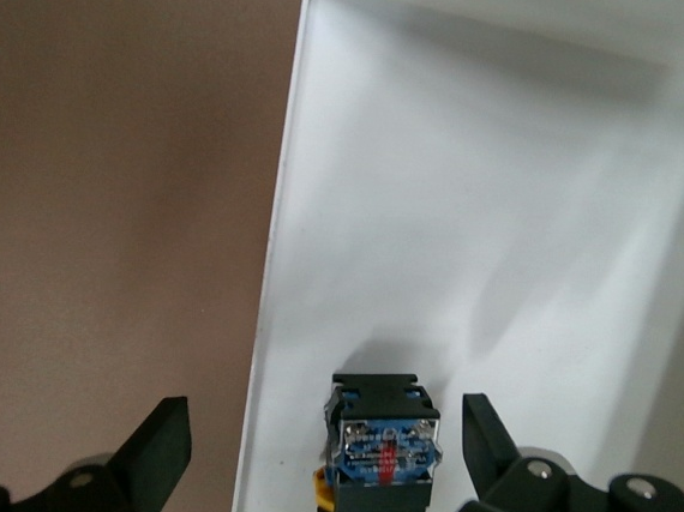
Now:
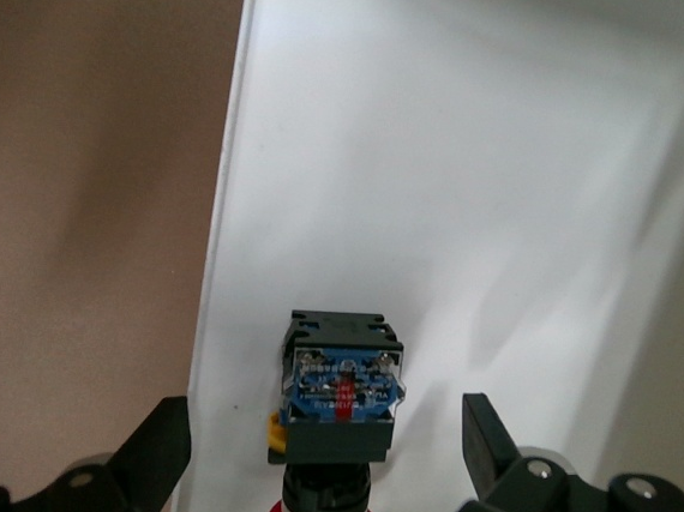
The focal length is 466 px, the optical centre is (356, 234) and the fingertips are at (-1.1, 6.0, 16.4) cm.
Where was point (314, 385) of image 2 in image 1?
[359, 452]
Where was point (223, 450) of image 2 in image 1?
[271, 502]
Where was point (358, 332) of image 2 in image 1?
[396, 398]
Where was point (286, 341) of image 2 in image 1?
[330, 408]
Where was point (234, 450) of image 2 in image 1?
[281, 503]
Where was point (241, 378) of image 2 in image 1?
[286, 434]
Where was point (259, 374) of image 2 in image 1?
[303, 431]
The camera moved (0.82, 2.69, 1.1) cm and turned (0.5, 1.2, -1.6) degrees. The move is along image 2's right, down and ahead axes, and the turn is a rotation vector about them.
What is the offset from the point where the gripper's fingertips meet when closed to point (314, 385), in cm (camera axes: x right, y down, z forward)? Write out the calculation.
In image 1: (359, 452)
Lens distortion: small
Without the rotation = (359, 452) rotated by (-0.5, -1.2, 1.6) degrees = (343, 457)
Disparity in y = 457 - 385 = 72 px
Pixels from centre = 457 - 234 = 223 px
Depth = (focal length · move down - pixels from centre · move ahead) / disparity = (466 · 2.69 - 223 · 1.1) / 72 = (1253.54 - 245.3) / 72 = 1008.24 / 72 = 14.0 cm
Right of the camera = (x - centre x) · depth / focal length = (314 - 356) · 14.0 / 466 = -1.3 cm
Down from the camera = (y - centre y) · depth / focal length = (385 - 234) · 14.0 / 466 = 4.5 cm
From the fingertips = (right, down, depth) - fingertips = (-1.3, 4.5, 14.0) - (-1.1, 6.0, 16.4) = (-0.2, -1.5, -2.4) cm
Between the fingers? maybe
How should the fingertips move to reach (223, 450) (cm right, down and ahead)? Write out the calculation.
In image 1: (271, 502)
Lens distortion: small
Without the rotation = (271, 502) rotated by (-0.5, -1.2, 1.6) degrees = (253, 506)
Disparity in y = 506 - 450 = 56 px
Pixels from centre = 506 - 234 = 272 px
Depth = (focal length · move down - pixels from centre · move ahead) / disparity = (466 · 2.69 - 272 · 1.1) / 56 = (1253.54 - 299.2) / 56 = 954.34 / 56 = 17.0 cm
Right of the camera = (x - centre x) · depth / focal length = (223 - 356) · 17.0 / 466 = -4.9 cm
Down from the camera = (y - centre y) · depth / focal length = (450 - 234) · 17.0 / 466 = 7.9 cm
From the fingertips = (right, down, depth) - fingertips = (-4.9, 7.9, 17.0) - (-1.1, 6.0, 16.4) = (-3.8, 1.9, 0.6) cm
Between the fingers? no
